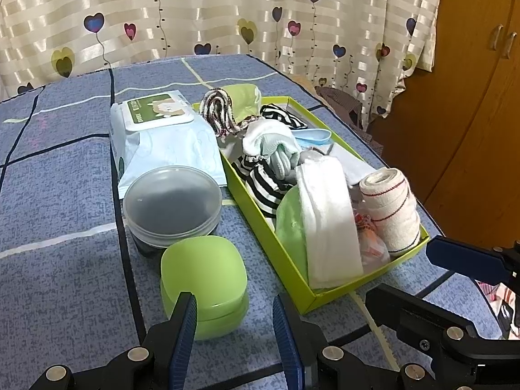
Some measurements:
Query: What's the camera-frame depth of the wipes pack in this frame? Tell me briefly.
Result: It's about 22.5 centimetres away.
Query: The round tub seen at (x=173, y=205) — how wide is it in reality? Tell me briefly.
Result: 7.1 centimetres, roughly.
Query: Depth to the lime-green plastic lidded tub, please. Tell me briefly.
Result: It's 15.0 centimetres away.
